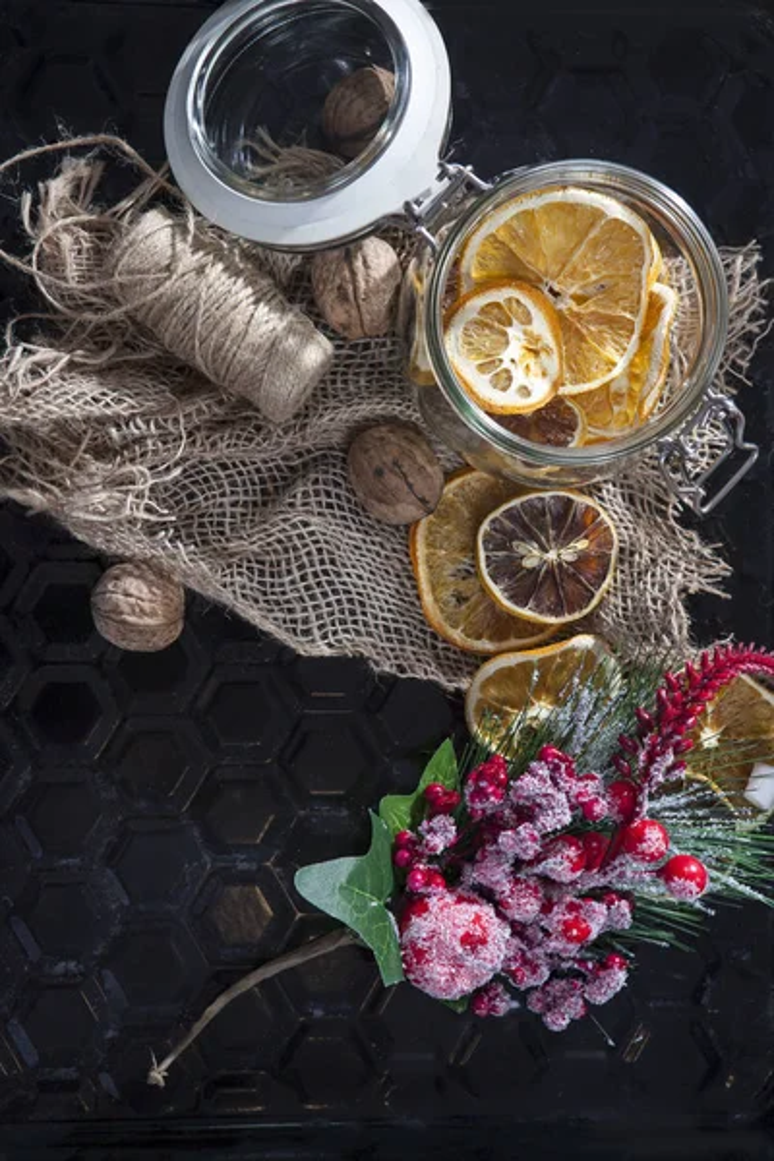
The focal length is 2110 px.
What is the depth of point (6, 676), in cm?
81.0
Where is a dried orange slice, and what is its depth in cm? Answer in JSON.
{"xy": [573, 271], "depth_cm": 73.1}
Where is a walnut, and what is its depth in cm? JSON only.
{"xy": [357, 287], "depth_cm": 73.6}
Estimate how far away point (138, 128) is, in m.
0.800
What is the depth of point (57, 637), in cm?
80.9
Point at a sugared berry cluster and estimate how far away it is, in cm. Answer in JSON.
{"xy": [529, 885], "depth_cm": 72.8}
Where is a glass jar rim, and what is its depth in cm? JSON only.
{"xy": [705, 283], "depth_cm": 72.1}
